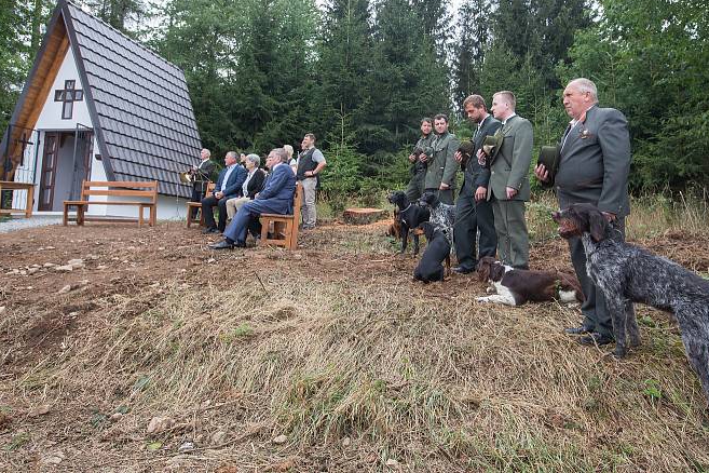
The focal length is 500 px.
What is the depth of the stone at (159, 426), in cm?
304.0
